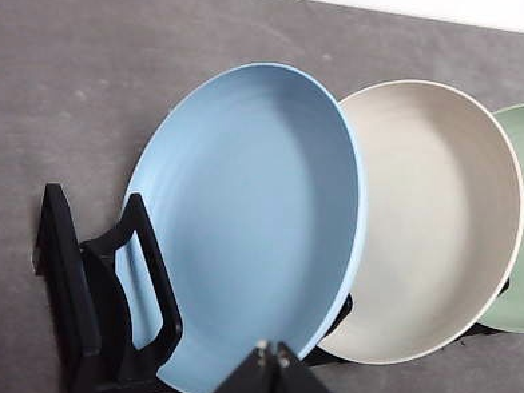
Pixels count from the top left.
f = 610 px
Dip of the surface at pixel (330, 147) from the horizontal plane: 87°
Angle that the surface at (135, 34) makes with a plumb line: 90°
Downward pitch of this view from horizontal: 41°
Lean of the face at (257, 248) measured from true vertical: 28°
